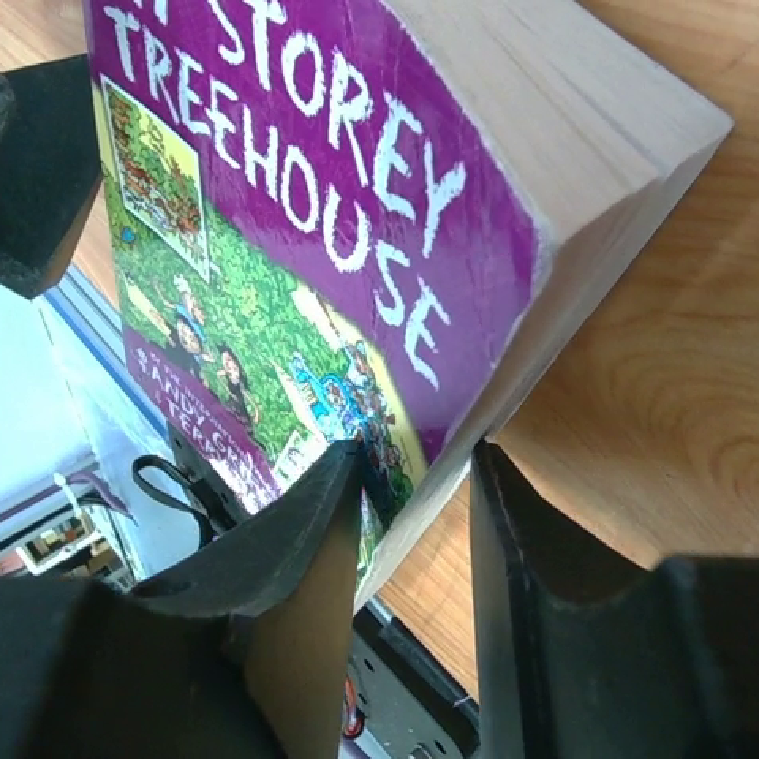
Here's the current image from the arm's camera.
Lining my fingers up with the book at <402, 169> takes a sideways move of 0.2 inches right.
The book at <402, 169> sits 3.6 inches from the camera.
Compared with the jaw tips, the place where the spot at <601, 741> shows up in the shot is lower.
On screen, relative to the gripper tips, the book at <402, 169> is higher.
